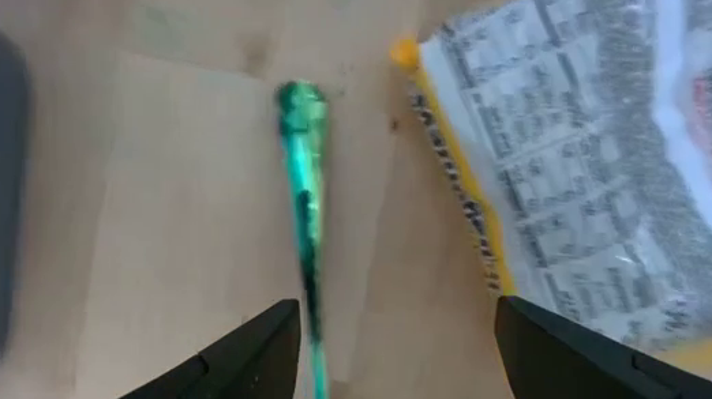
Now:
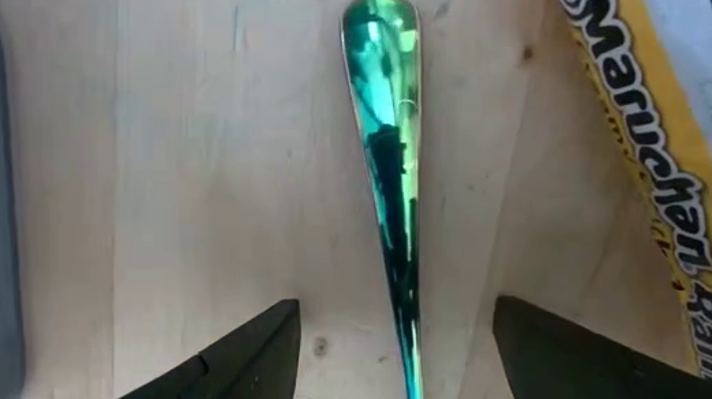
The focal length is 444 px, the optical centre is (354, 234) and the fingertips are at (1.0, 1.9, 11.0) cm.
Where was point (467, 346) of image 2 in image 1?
[356, 326]
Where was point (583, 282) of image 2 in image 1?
[430, 279]
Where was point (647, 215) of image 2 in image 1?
[466, 229]
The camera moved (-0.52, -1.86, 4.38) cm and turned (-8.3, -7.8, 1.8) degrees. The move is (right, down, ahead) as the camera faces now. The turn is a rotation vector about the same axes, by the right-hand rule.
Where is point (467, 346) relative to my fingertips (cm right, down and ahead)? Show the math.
In image 1: (356, 326)
Lens distortion: small
With the camera's turn undone = (356, 326) rotated by (8.3, 7.8, -1.8) degrees = (418, 260)
Disparity in y = 260 - 346 = -86 px
Pixels from centre = 260 - 234 = 26 px
Depth = (focal length * move down - pixels from centre * move ahead) / disparity = (444 * (-1.86) - 26 * 4.38) / (-86) = (-825.84 - 113.88) / (-86) = -939.72 / (-86) = 10.9 cm
Right of the camera = (x - centre x) * depth / focal length = (467 - 354) * 10.9 / 444 = 2.8 cm
Down from the camera = (y - centre y) * depth / focal length = (346 - 234) * 10.9 / 444 = 2.7 cm
From the fingertips = (right, down, depth) - fingertips = (2.8, 2.7, 10.9) - (1.0, 1.9, 11.0) = (1.8, 0.8, -0.1) cm
Between the fingers? yes
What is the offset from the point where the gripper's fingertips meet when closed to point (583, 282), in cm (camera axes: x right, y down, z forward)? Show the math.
In image 1: (430, 279)
Lens distortion: small
With the camera's turn undone = (430, 279) rotated by (8.3, 7.8, -1.8) degrees = (494, 211)
Disparity in x = 494 - 583 = -89 px
Pixels from centre = 494 - 354 = 140 px
Depth = (focal length * move right - pixels from centre * move ahead) / disparity = (444 * (-0.52) - 140 * 4.38) / (-89) = (-230.88 - 613.2) / (-89) = -844.08 / (-89) = 9.5 cm
Right of the camera = (x - centre x) * depth / focal length = (583 - 354) * 9.5 / 444 = 4.9 cm
Down from the camera = (y - centre y) * depth / focal length = (282 - 234) * 9.5 / 444 = 1.0 cm
From the fingertips = (right, down, depth) - fingertips = (4.9, 1.0, 9.5) - (1.0, 1.9, 11.0) = (3.9, -0.9, -1.5) cm
Between the fingers? maybe
